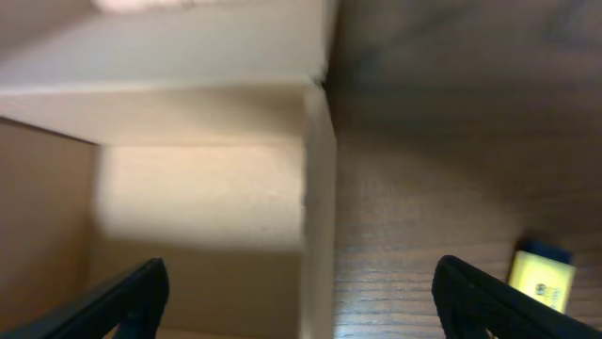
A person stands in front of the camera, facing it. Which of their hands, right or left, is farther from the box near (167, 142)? left
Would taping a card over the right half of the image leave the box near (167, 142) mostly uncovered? yes
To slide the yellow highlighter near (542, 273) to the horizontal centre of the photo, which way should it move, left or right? left
